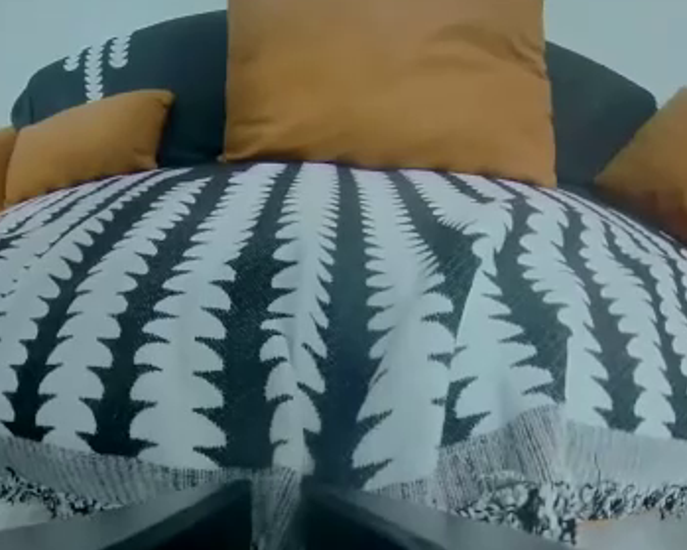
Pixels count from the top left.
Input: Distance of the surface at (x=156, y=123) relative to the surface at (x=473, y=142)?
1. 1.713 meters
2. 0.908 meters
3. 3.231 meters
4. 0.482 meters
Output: 4
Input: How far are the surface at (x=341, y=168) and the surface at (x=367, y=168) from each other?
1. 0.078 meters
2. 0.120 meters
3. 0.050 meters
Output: 3
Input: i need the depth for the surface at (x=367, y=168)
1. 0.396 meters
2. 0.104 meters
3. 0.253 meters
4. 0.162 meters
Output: 1
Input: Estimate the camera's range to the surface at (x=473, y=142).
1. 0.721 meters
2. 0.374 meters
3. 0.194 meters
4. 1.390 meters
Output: 2
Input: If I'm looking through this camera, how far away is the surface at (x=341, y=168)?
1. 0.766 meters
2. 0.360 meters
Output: 2
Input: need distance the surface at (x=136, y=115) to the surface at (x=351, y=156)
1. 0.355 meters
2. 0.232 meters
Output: 1
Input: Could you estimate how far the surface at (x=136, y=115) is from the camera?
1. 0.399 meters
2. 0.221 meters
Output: 1
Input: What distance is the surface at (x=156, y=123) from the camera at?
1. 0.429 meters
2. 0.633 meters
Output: 1
